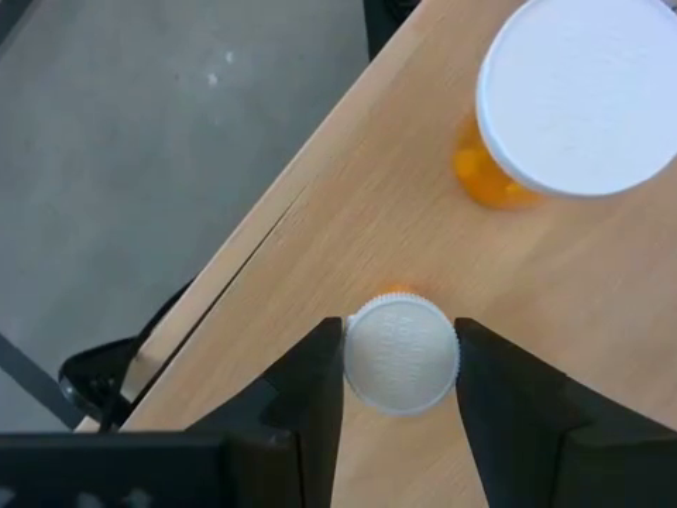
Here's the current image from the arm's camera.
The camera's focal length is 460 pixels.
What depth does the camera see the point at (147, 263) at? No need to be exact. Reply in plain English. It's roughly 120 cm from the lens.
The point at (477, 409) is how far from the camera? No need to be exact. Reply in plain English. Around 9 cm.
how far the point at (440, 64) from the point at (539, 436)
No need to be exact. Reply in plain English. approx 13 cm
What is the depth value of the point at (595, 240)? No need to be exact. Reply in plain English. That's 15 cm.
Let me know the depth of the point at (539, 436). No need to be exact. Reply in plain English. Maybe 6 cm.
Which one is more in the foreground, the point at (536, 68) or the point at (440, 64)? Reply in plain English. Should be the point at (536, 68).
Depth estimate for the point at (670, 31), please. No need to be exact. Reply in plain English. 9 cm.
